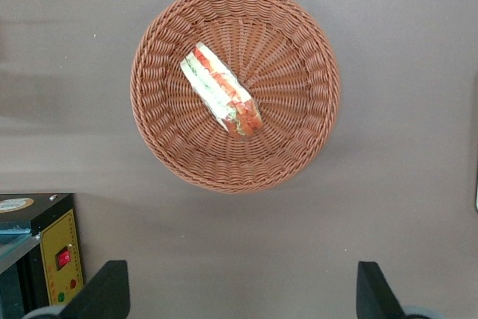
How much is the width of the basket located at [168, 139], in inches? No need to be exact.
11
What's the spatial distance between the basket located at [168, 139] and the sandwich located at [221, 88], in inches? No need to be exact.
6
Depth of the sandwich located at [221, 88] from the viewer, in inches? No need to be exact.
19
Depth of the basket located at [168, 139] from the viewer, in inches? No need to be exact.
23
